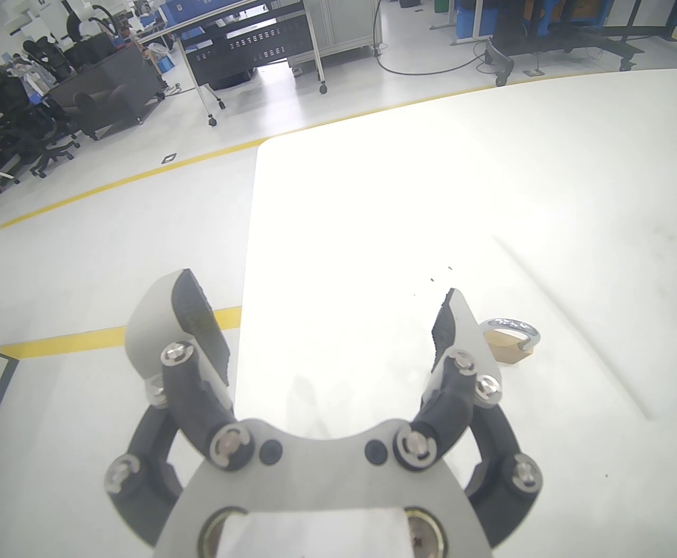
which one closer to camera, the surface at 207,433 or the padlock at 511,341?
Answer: The surface at 207,433.
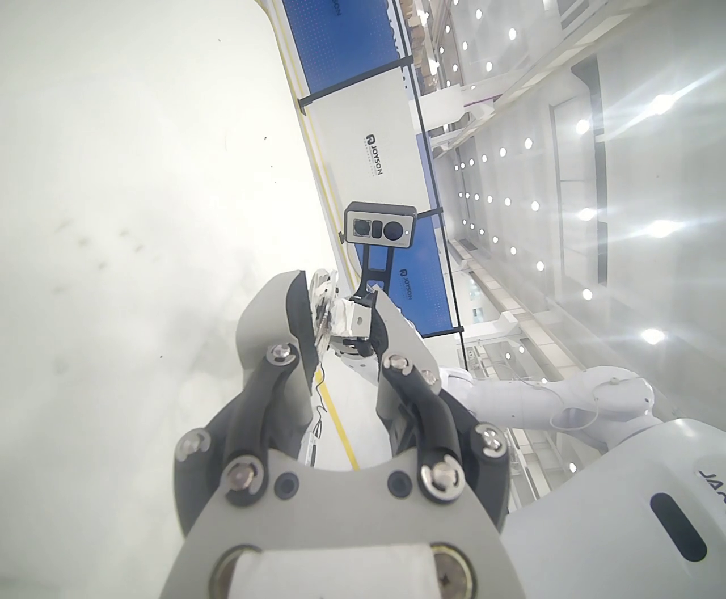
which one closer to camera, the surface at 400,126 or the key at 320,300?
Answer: The key at 320,300.
